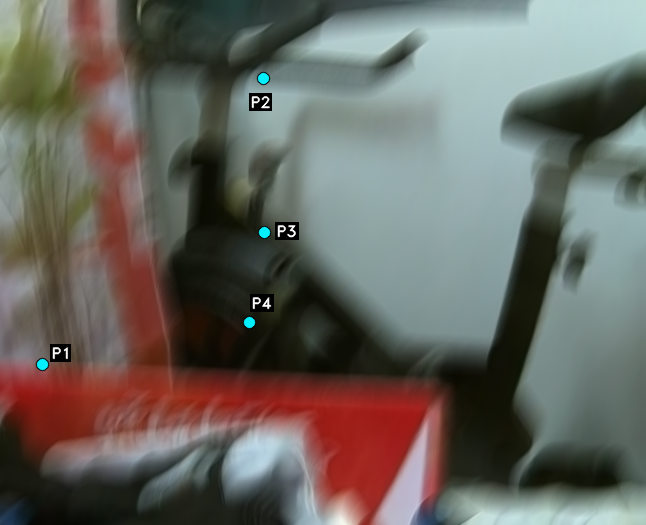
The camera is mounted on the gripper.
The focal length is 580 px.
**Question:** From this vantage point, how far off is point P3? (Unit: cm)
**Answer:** Its depth is about 108.2 centimetres.

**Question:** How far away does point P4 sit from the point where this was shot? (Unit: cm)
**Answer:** 109.0 centimetres or so.

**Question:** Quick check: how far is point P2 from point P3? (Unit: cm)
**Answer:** ~43.3 centimetres

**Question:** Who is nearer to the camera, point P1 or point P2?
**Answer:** Should be point P1.

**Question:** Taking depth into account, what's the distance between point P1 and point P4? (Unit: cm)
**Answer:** 39.3 centimetres

